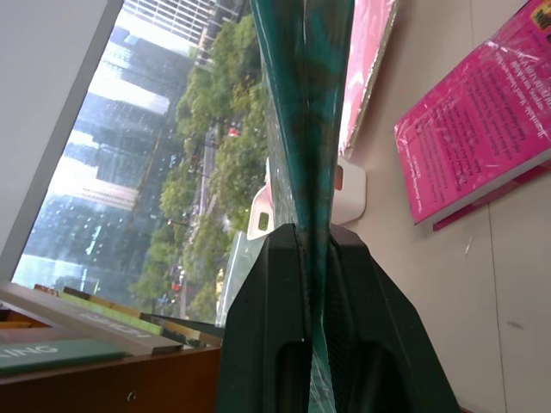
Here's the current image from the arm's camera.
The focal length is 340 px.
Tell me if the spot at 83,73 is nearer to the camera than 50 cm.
No
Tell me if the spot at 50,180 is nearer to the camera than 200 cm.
Yes
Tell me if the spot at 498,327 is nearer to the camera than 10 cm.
No
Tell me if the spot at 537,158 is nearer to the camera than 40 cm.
Yes
